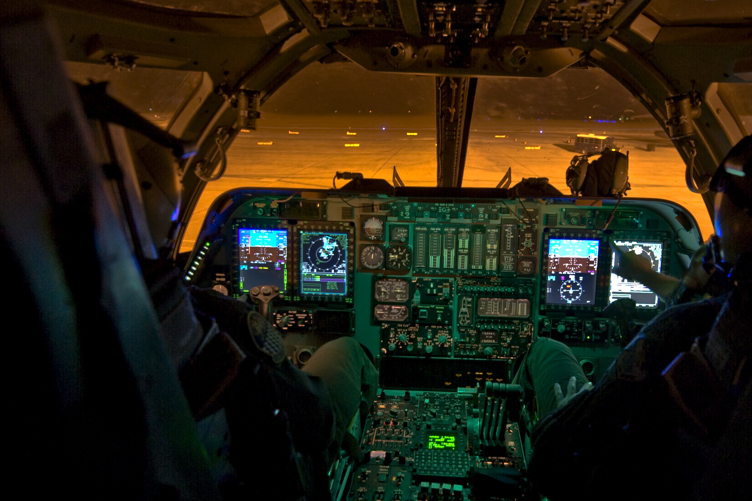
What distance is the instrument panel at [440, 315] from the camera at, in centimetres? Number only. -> 173.8
